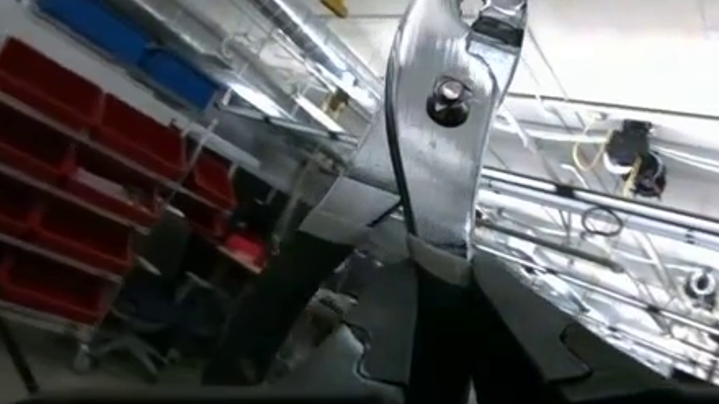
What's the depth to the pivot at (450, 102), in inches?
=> 4.1
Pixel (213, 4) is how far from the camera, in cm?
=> 413.8
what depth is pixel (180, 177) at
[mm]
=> 3313
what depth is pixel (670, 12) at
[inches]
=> 103.4
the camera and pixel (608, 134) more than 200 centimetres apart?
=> Yes
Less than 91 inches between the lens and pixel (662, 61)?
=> No
